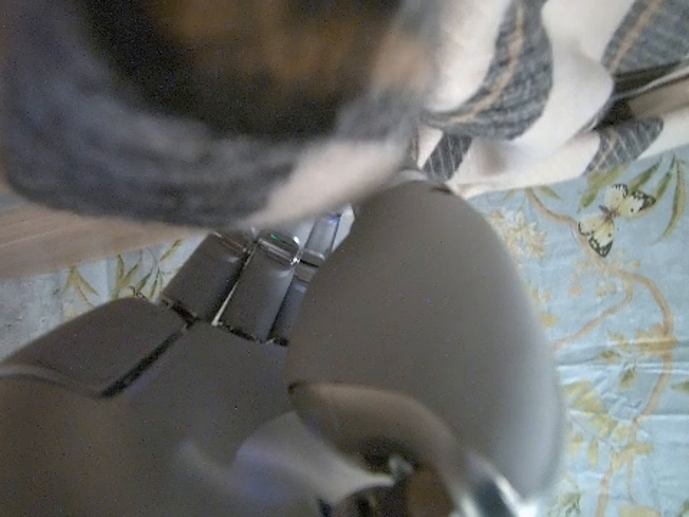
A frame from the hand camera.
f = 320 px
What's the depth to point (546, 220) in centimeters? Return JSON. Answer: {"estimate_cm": 42.5}
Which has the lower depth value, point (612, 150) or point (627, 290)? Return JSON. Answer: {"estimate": "point (612, 150)"}
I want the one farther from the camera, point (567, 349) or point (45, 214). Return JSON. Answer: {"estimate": "point (567, 349)"}
